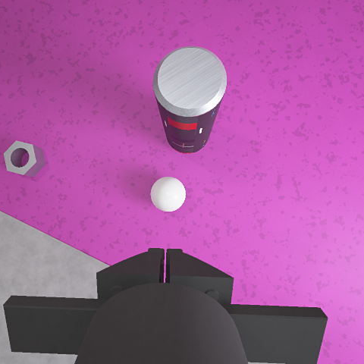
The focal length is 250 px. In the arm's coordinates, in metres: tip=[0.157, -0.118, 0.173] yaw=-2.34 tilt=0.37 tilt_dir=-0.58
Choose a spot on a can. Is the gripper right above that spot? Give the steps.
Can: pixel (189, 95)
Where the gripper would land: (175, 232)
Error right in the image ≈ 0.011 m
Error up in the image ≈ 0.108 m
Image right, in the arm's axes = (cos(yaw), sin(yaw)) = (cos(-2.34), sin(-2.34)) = (-0.696, -0.718)
Image up, in the arm's axes = (-sin(yaw), cos(yaw)) = (0.718, -0.696)
Move = error right · image right + error up · image up = 0.011 · (-0.696, -0.718) + 0.108 · (0.718, -0.696) = (0.070, -0.083) m
Goal = tip + move = (0.157, -0.118) + (0.070, -0.083) = (0.227, -0.201) m
Length of the move = √(0.070² + (-0.083)²) = 0.109 m
Lined up (within 0.02 m)? 0.109 ≥ 0.02, so no
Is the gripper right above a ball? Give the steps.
Ball: pixel (168, 194)
Where the gripper would land: (175, 232)
Error right in the image ≈ -0.008 m
Error up in the image ≈ 0.043 m
Image right, in the arm's axes = (cos(yaw), sin(yaw)) = (cos(-2.34), sin(-2.34)) = (-0.696, -0.718)
Image up, in the arm's axes = (-sin(yaw), cos(yaw)) = (0.718, -0.696)
Move = error right · image right + error up · image up = -0.008 · (-0.696, -0.718) + 0.043 · (0.718, -0.696) = (0.036, -0.024) m
Goal = tip + move = (0.157, -0.118) + (0.036, -0.024) = (0.193, -0.142) m
Length of the move = √(0.036² + (-0.024)²) = 0.043 m
Lined up (within 0.02 m)? 0.043 ≥ 0.02, so no
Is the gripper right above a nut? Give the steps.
Nut: pixel (17, 155)
Where the gripper would land: (175, 232)
Error right in the image ≈ -0.203 m
Error up in the image ≈ 0.087 m
Image right, in the arm's axes = (cos(yaw), sin(yaw)) = (cos(-2.34), sin(-2.34)) = (-0.696, -0.718)
Image up, in the arm's axes = (-sin(yaw), cos(yaw)) = (0.718, -0.696)
Move = error right · image right + error up · image up = -0.203 · (-0.696, -0.718) + 0.087 · (0.718, -0.696) = (0.204, 0.085) m
Goal = tip + move = (0.157, -0.118) + (0.204, 0.085) = (0.361, -0.033) m
Length of the move = √(0.204² + 0.085²) = 0.221 m
Lined up (within 0.02 m)? 0.221 ≥ 0.02, so no
